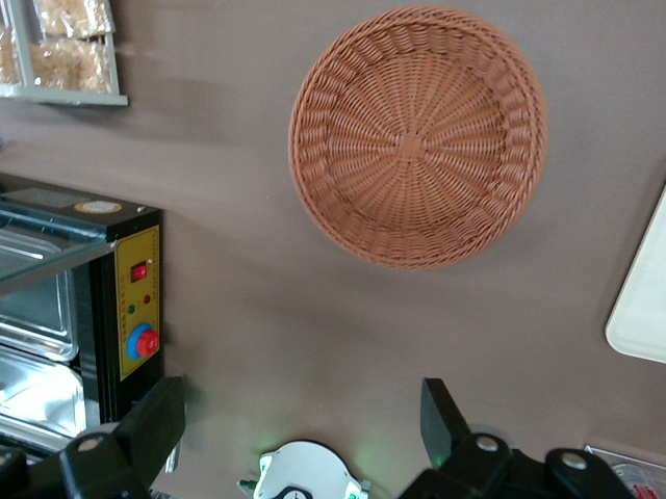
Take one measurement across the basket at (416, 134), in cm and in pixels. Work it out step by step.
Real size ~ 29.0 cm
Edge pixels: (288, 137), (546, 137)
Apparent size = 546 - 288 = 258 px
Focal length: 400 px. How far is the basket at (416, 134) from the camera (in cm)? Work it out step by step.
Distance from the camera = focal length * real size / apparent size = 400 * 29.0 / 258 = 45.0 cm
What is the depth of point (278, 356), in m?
0.660
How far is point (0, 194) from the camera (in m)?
0.571
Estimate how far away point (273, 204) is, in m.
0.579
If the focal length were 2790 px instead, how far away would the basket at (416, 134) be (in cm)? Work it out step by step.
Distance from the camera = focal length * real size / apparent size = 2790 * 29.0 / 258 = 313.6 cm
